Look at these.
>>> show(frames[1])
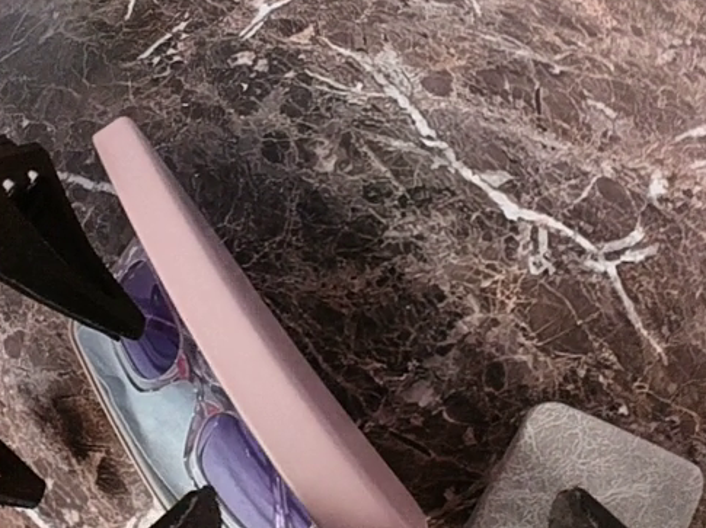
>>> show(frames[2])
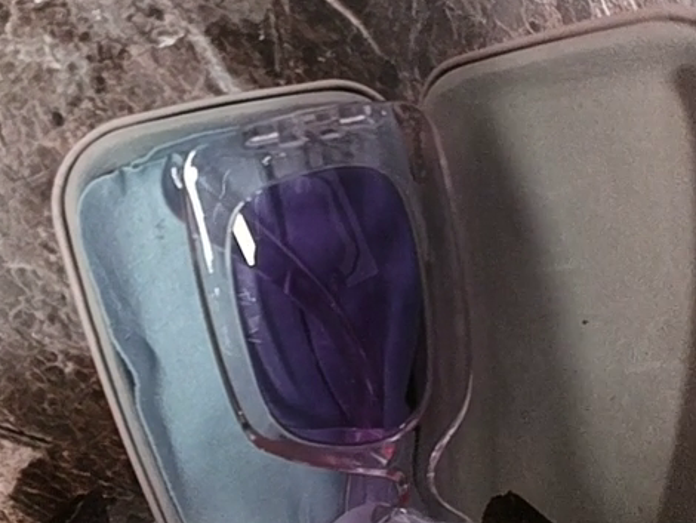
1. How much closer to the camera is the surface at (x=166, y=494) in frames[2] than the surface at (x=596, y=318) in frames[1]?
86 millimetres
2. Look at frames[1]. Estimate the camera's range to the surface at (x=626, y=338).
About 172 millimetres
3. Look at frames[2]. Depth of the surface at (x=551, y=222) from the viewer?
About 87 millimetres
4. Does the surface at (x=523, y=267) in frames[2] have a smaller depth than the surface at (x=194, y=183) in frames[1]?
Yes
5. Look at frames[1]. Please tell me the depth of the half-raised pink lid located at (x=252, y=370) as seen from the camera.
About 109 millimetres
